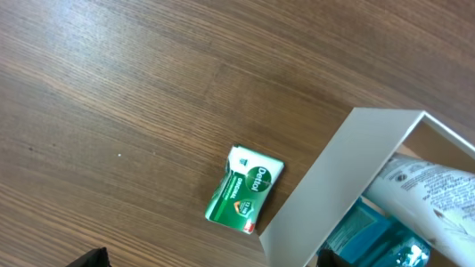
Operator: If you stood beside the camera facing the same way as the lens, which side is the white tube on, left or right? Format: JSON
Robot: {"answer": "right"}
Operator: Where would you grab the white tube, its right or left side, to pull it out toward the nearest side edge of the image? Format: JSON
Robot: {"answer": "right"}
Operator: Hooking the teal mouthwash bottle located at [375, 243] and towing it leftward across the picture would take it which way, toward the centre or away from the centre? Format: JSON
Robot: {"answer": "toward the centre"}
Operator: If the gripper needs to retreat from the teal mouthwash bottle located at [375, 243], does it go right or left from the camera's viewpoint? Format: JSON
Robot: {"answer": "left"}
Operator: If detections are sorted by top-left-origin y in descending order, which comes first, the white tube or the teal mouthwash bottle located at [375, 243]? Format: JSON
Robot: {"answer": "the teal mouthwash bottle"}
